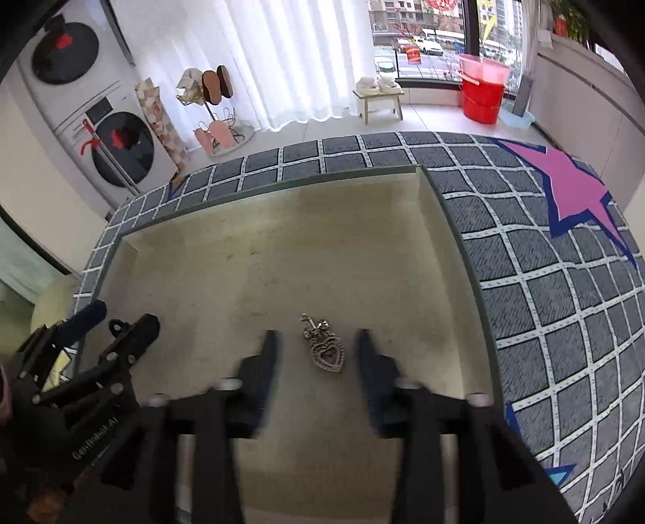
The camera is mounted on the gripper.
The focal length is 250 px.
I want the one farther from the camera, the point at x=137, y=151 or the tray at pixel x=403, y=228.
A. the point at x=137, y=151
B. the tray at pixel x=403, y=228

A.

What's the length of the vector from the tray at pixel x=403, y=228 to the point at x=404, y=151?
A. 8.8 in
B. 4.1 in
C. 19.0 in
D. 40.9 in

B.

Checking: how far is the point at x=137, y=151 from the point at x=497, y=283?
A. 112.5 in
B. 68.8 in

B.

Compared with the point at x=393, y=389, is the point at x=469, y=309 closer to the camera?
A. Yes
B. No

B.

Depth of the point at x=319, y=148 from the viewer?
A. 9.3 in
B. 15.9 in

A.

Depth of the point at x=404, y=151 from the viewer?
A. 8.2 in
B. 16.9 in

A.

Next, the distance between the point at x=311, y=130 and the point at x=469, y=309.
A. 25.9 in
B. 62.3 in
C. 96.8 in
D. 40.2 in

B.

How far away from the viewer does the point at x=311, y=130 sit?
A. 80.7 in
B. 54.3 in

B.

